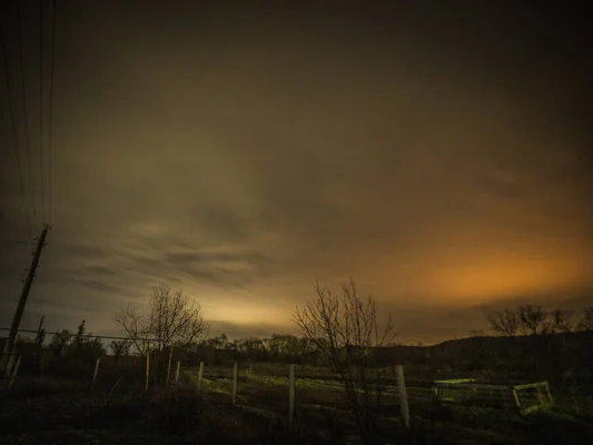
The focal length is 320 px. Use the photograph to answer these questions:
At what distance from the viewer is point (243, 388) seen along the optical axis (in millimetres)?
23100

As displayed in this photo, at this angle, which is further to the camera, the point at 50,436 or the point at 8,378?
the point at 8,378

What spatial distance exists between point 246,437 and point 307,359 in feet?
168

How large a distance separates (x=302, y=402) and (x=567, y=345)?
45.5 m

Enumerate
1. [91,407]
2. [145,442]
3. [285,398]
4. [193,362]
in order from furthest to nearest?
[193,362] > [285,398] > [91,407] > [145,442]

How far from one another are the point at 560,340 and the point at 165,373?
53.2 m

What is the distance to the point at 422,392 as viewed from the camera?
23.0 m

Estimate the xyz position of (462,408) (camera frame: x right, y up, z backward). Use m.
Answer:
(8.42, -9.49, -15.79)

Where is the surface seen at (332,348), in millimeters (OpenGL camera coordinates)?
(698, -2466, -6108)

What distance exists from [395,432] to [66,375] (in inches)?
1143

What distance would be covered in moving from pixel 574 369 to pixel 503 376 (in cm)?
709

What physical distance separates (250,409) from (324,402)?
6230mm

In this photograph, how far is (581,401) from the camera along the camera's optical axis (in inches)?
739

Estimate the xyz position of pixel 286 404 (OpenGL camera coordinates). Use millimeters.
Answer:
(-496, -9417, -16274)

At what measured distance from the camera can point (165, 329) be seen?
23.8m

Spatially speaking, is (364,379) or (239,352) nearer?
(364,379)

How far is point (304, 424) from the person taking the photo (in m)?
10.1

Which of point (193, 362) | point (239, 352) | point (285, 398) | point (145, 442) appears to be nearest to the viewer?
point (145, 442)

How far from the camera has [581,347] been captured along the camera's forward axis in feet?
133

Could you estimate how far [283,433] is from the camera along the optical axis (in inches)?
372

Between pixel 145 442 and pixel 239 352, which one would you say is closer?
pixel 145 442

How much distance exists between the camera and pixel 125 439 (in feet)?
32.4

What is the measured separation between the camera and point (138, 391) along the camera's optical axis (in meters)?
19.5
